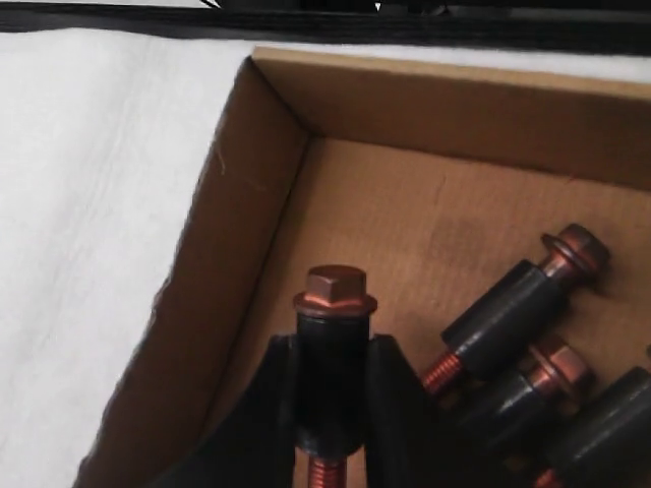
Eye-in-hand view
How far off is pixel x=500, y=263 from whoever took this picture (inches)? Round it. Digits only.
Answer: 6
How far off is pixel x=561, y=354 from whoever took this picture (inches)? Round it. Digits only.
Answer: 5
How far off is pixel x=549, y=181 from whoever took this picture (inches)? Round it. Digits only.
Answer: 7
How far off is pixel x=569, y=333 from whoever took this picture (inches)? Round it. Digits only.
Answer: 6
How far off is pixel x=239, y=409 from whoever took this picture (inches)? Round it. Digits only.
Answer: 3
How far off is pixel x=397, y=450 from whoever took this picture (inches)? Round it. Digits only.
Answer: 3
